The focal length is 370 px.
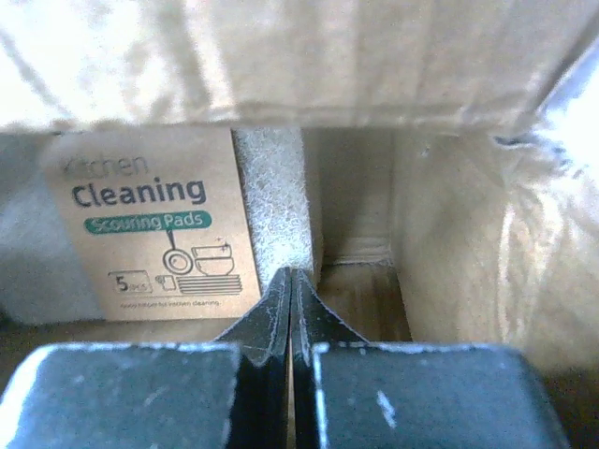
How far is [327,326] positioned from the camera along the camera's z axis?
8.7cm

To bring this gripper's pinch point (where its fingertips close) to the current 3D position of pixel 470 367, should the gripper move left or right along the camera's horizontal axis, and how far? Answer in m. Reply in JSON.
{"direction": "right", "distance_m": 0.018}

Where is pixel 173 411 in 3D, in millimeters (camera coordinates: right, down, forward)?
(-11, 16, 31)

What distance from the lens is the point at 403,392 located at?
32 millimetres

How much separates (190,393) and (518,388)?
29mm

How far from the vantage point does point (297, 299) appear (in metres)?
0.109

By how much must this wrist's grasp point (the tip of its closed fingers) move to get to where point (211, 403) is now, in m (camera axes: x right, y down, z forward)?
(-0.005, -0.005, -0.118)

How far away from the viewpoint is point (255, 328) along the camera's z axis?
8.6 cm

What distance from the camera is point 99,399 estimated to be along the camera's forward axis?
0.031 m

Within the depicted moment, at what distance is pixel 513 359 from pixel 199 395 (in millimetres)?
29

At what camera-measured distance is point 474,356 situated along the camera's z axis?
34mm

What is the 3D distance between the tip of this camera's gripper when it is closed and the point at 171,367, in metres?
0.116

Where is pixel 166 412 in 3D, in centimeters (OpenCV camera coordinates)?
(-1.1, 1.6, 3.1)

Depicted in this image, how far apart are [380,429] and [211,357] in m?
0.016

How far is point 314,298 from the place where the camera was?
108mm

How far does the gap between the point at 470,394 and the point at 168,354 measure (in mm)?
27

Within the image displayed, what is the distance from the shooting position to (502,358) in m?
0.034

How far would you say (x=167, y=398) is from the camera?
3.1 centimetres

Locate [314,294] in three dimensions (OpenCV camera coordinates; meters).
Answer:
(0.005, 0.021, 0.113)
